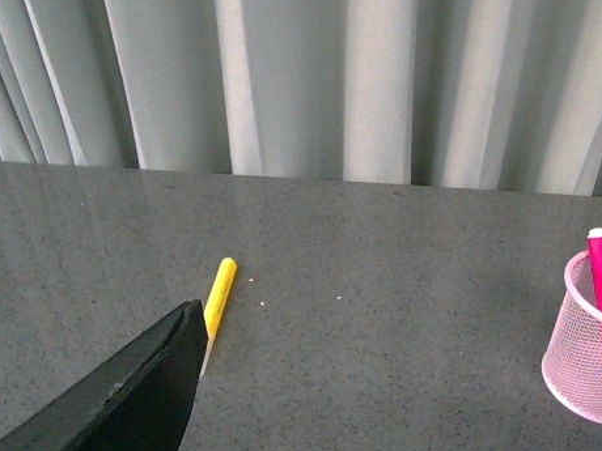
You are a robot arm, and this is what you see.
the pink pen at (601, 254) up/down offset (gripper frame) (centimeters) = 13.2 down
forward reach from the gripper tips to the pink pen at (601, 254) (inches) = 8.5
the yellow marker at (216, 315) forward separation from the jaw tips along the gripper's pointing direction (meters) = 0.260
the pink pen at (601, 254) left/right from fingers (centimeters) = 15.3 right
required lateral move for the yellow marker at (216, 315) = left
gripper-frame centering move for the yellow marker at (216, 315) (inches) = 5.2 left, 8.9 down
